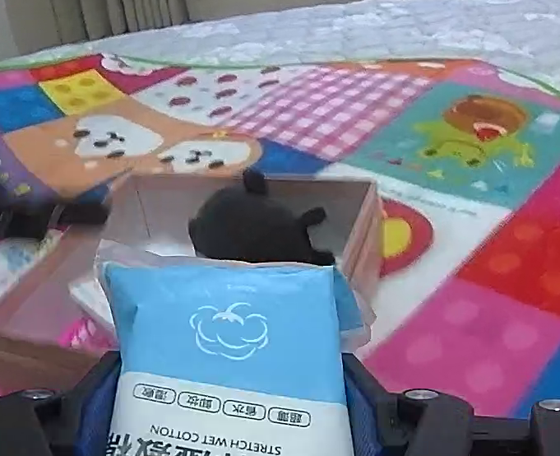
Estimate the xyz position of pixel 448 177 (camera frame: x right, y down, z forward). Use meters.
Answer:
(0.149, -0.044, 0.526)

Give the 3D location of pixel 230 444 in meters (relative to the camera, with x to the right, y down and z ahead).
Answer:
(-0.008, 0.038, 0.104)

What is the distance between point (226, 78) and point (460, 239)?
19.82 inches

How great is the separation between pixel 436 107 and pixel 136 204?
0.347 meters

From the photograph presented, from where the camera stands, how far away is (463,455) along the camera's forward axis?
3.04 inches

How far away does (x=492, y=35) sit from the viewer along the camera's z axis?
36.13 inches

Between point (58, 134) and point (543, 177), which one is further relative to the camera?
point (58, 134)

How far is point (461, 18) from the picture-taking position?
1.012 m

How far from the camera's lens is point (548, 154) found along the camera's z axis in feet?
1.710

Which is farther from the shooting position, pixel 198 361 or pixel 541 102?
pixel 541 102

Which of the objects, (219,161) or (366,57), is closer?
(219,161)

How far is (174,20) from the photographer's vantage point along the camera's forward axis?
2.000 m

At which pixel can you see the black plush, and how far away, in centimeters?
(259, 229), 37.6 centimeters

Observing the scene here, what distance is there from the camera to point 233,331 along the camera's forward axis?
0.124 m

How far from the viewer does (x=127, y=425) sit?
105mm

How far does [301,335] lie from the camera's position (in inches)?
5.08

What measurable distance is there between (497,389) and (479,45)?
0.699 meters
